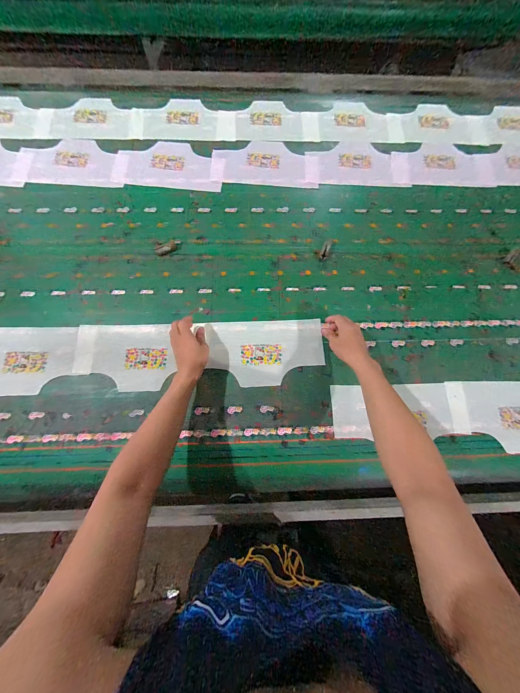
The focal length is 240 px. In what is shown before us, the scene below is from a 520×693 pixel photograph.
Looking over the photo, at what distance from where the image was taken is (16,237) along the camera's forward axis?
658mm

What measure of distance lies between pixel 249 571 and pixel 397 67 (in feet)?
6.058

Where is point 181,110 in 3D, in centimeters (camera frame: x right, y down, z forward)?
(-25.1, -75.3, 75.3)

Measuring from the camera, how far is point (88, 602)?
223 millimetres

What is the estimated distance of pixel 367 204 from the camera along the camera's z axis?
26.99 inches

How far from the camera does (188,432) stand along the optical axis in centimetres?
54.3

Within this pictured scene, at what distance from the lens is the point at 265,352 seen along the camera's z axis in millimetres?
589

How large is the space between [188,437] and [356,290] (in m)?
0.562

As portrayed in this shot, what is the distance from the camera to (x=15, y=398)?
1.786 ft

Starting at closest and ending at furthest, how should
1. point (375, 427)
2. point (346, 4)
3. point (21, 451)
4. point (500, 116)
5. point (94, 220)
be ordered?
point (375, 427), point (21, 451), point (94, 220), point (500, 116), point (346, 4)

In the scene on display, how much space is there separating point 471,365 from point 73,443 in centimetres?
96.4

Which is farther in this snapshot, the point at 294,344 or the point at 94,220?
the point at 94,220

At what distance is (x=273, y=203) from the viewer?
67.9 cm

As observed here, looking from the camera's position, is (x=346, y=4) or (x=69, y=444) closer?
(x=69, y=444)

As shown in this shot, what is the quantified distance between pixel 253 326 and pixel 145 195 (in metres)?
0.507

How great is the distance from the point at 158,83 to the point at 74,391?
1240 millimetres

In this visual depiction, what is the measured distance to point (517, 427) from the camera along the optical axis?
55.2cm

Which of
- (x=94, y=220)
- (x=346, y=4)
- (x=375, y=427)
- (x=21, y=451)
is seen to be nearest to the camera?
(x=375, y=427)

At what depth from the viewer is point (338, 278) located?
64.6 cm

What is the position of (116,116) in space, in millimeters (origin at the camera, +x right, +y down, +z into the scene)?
(-446, -716, 735)

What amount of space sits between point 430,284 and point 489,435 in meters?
0.394

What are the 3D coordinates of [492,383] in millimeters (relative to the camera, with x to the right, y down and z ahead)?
(563, 89, 573)

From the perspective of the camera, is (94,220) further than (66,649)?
Yes
